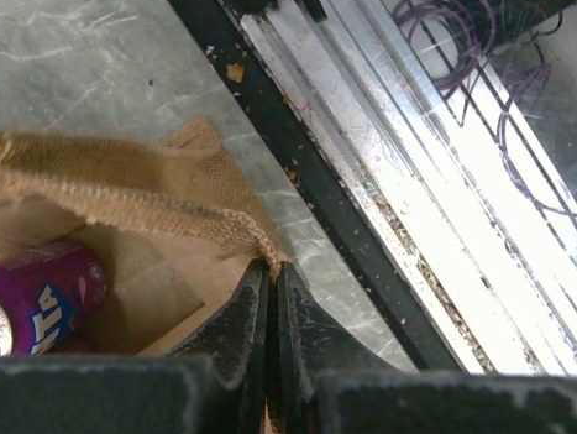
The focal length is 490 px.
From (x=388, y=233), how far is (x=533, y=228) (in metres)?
0.10

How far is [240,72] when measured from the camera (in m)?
0.36

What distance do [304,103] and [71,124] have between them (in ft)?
0.57

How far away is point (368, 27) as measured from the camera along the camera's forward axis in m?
0.33

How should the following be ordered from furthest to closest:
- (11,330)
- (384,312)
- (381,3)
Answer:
(384,312) > (381,3) > (11,330)

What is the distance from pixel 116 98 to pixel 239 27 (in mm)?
103

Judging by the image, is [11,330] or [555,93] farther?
[555,93]

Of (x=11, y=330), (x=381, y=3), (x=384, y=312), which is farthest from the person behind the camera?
(x=384, y=312)

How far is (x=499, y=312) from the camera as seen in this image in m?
0.36

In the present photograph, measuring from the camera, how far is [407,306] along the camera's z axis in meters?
0.37

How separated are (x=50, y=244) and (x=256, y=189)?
0.15 m

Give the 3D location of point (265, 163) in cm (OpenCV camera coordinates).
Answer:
(-1.7, -3.9, 35.3)

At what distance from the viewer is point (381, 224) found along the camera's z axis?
35.4 cm

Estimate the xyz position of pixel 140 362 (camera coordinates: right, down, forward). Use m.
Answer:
(-0.012, 0.011, 0.038)

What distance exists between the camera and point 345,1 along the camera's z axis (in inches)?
13.10

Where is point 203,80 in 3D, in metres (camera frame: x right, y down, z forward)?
(-0.062, -0.098, 0.348)

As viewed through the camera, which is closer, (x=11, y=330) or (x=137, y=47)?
(x=11, y=330)

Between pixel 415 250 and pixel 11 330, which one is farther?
pixel 415 250

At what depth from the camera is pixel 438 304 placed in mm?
360

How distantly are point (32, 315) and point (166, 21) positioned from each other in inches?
8.55

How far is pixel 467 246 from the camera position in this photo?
0.35 meters

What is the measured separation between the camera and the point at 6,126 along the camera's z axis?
35.3 cm

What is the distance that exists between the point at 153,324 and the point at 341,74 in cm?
23.4
